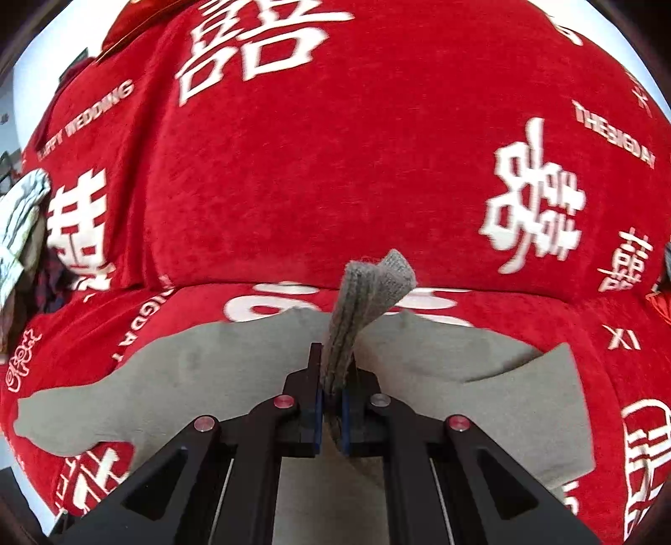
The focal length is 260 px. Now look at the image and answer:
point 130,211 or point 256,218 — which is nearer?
point 256,218

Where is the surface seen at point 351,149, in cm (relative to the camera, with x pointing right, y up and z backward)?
(2.4, 14.5, -24.4)

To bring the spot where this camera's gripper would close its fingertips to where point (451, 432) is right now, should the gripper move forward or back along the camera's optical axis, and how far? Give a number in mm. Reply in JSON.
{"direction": "back", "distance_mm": 72}

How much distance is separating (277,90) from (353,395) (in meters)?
0.301

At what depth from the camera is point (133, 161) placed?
290 millimetres

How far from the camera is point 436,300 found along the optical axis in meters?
0.333

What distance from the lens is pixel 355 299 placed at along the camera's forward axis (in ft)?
0.218

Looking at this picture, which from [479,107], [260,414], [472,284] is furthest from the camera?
[472,284]

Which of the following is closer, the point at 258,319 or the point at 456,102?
the point at 456,102

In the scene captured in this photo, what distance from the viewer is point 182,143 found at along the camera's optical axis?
0.267m

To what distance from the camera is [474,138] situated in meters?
0.219

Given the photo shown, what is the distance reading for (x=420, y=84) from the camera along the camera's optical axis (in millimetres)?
203

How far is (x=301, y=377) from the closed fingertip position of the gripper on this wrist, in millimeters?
42

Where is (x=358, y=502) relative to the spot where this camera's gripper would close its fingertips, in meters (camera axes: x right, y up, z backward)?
(0.021, -0.130, -0.017)

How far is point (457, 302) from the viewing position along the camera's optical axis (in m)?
0.329

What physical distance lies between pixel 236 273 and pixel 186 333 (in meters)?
0.115

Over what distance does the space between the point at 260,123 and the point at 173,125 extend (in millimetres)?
149

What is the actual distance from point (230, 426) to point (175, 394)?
0.222 meters

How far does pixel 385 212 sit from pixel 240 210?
17.0 cm

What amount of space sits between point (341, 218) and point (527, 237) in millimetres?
239

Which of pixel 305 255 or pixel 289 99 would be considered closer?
pixel 289 99

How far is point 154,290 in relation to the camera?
0.423m

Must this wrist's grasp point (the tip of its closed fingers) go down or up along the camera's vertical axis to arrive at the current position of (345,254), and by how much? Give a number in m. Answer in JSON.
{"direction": "up", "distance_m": 0.074}

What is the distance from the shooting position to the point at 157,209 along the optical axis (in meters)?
0.319

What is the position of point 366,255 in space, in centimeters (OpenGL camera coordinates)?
(4.4, 3.7, -30.4)

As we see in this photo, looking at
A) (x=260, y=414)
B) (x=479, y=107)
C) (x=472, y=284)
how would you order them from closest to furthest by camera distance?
(x=260, y=414)
(x=479, y=107)
(x=472, y=284)

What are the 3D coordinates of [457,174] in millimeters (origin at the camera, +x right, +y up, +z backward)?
(141, 123, -238)
